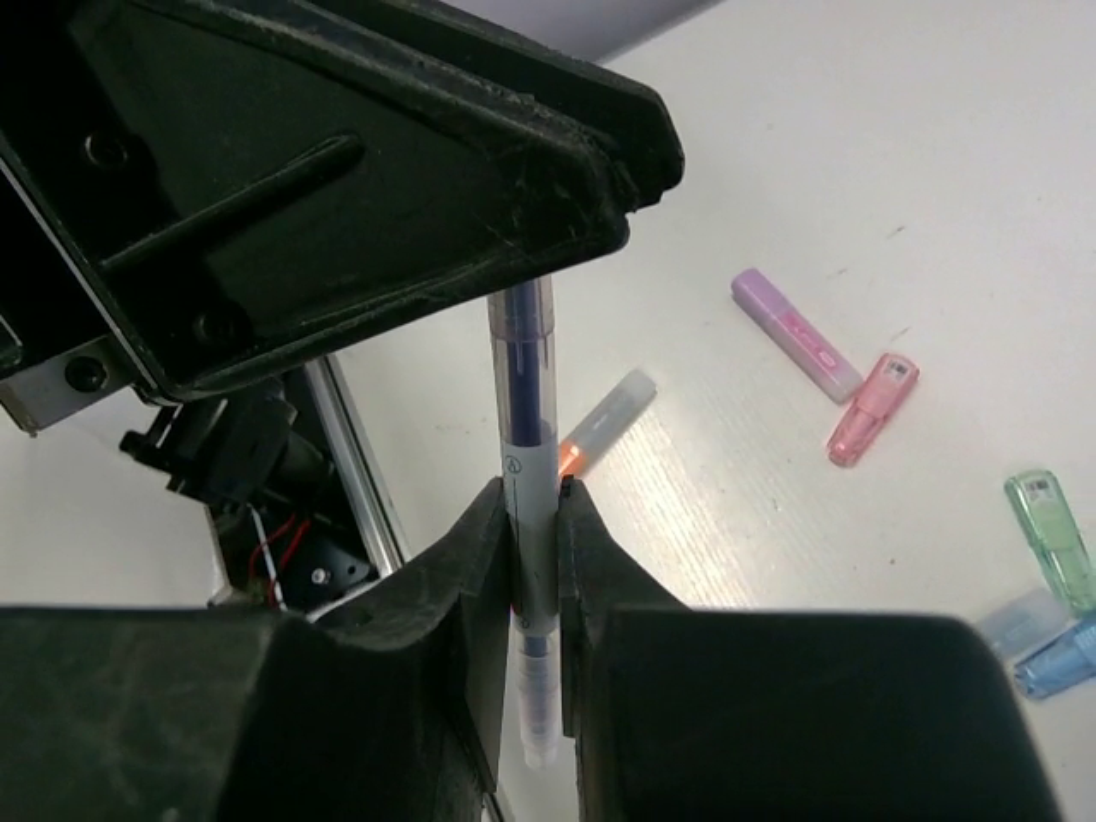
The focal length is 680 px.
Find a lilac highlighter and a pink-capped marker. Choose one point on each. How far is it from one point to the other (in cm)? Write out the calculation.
Lilac highlighter: pixel (759, 298), depth: about 48.3 cm
Pink-capped marker: pixel (893, 377), depth: about 44.4 cm
Offset across the image: about 9.7 cm
Depth offset = 48.3 - 44.4 = 3.9 cm
Straight-line distance = sqrt(offset across the image^2 + depth offset^2) = sqrt(9.7^2 + 3.9^2) = 10.5 cm
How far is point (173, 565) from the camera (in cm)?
51.5
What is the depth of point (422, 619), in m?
0.074
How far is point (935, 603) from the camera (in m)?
0.399
